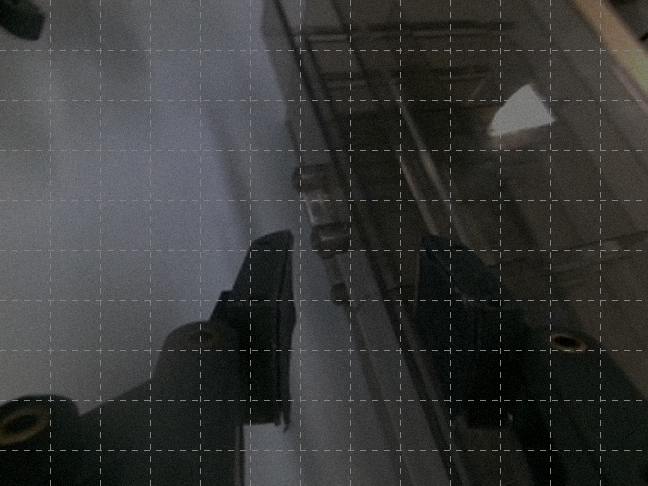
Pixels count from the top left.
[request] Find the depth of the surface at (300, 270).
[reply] Along the camera's viewing axis, the surface at (300, 270) is 23.9cm out.
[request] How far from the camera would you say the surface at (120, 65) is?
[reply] In this image, the depth of the surface at (120, 65) is roughly 28.3cm.
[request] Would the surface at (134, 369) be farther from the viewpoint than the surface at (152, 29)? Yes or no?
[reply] No
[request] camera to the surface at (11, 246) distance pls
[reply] The image puts the surface at (11, 246) at a depth of 21.7cm.
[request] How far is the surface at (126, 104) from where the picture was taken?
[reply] The surface at (126, 104) lies at roughly 27.0cm from the camera.
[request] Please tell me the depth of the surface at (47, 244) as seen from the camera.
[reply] From where the picture was taken, the surface at (47, 244) is about 22.1cm away.
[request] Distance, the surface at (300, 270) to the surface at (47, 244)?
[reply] Taking depth into account, the surface at (300, 270) and the surface at (47, 244) are 13.0cm apart.
